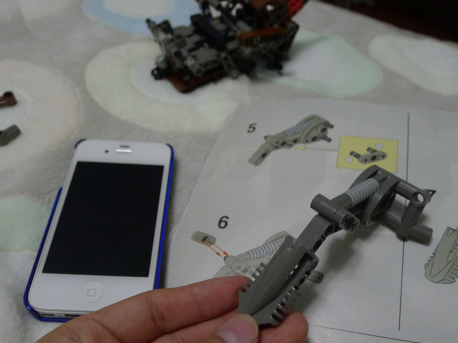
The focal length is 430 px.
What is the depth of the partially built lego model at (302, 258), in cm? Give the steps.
Endpoints: (239, 301), (435, 191)
True size: about 10.2 cm
Size in the image = sqrt((435 - 239)^2 + (301 - 191)^2) = 225 px
Distance from the camera = focal length * true size / size in the image = 430 * 10.2 / 225 = 19.5 cm
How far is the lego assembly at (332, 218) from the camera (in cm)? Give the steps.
Endpoints: (239, 300), (435, 191)
True size: about 10.1 cm
Size in the image = sqrt((435 - 239)^2 + (300 - 191)^2) = 224 px
Distance from the camera = focal length * true size / size in the image = 430 * 10.1 / 224 = 19.4 cm
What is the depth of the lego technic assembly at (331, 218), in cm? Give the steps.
Endpoints: (238, 300), (434, 190)
True size: about 10.2 cm
Size in the image = sqrt((434 - 238)^2 + (300 - 190)^2) = 225 px
Distance from the camera = focal length * true size / size in the image = 430 * 10.2 / 225 = 19.5 cm
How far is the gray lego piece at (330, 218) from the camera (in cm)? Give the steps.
Endpoints: (238, 301), (435, 191)
True size: about 10.2 cm
Size in the image = sqrt((435 - 238)^2 + (301 - 191)^2) = 226 px
Distance from the camera = focal length * true size / size in the image = 430 * 10.2 / 226 = 19.4 cm
